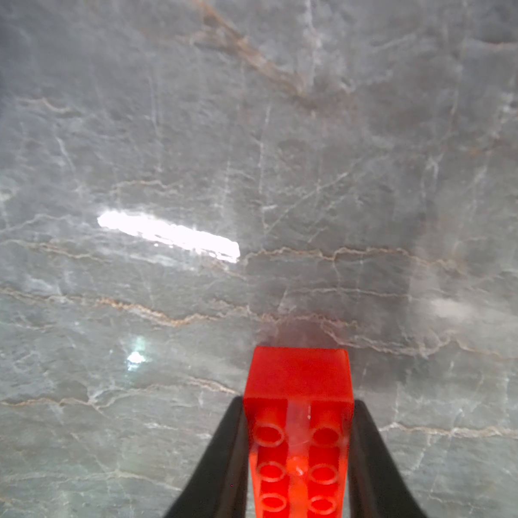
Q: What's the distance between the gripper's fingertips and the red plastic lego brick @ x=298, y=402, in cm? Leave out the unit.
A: 1.5
